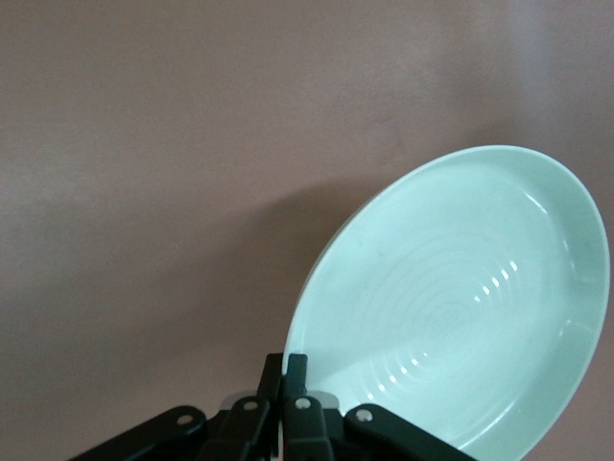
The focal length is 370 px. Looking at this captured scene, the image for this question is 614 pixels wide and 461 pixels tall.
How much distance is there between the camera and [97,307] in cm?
26.5

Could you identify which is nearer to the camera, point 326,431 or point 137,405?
point 326,431

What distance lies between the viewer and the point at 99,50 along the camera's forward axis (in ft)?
0.742

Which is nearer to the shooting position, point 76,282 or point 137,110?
point 137,110

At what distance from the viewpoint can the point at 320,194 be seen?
0.271 meters

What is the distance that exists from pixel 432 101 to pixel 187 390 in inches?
11.33

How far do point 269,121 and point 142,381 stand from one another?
0.714 feet

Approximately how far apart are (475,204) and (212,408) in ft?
0.841

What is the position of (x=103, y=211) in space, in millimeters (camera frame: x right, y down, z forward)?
(-140, -15, 250)

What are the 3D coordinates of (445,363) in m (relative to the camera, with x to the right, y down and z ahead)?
(0.068, 0.064, 0.184)

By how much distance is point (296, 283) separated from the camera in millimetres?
285

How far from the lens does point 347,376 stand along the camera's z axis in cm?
16.5

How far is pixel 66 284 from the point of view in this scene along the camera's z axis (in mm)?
258

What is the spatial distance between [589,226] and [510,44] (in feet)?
0.522

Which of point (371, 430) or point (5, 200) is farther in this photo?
point (5, 200)

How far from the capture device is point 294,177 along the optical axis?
0.264 meters

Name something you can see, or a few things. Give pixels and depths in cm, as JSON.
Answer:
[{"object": "green plate", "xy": [460, 307], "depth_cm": 17.7}]

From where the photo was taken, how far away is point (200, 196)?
0.844ft
